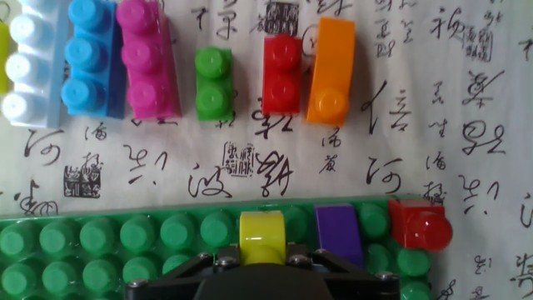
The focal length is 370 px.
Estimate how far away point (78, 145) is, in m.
0.331
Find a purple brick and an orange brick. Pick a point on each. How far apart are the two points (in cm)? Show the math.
Purple brick: pixel (339, 240), depth ≈ 28.6 cm
Orange brick: pixel (336, 44), depth ≈ 31.1 cm
Difference in the image plane ≈ 15.5 cm
Depth difference = 31.1 - 28.6 = 2.5 cm
Total distance = √(difference in the image plane² + depth difference²) = √(15.5² + 2.5²) = 15.7 cm
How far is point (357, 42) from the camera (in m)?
0.343
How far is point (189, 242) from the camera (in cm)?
30.0
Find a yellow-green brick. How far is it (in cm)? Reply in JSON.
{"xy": [4, 29], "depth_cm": 32.1}
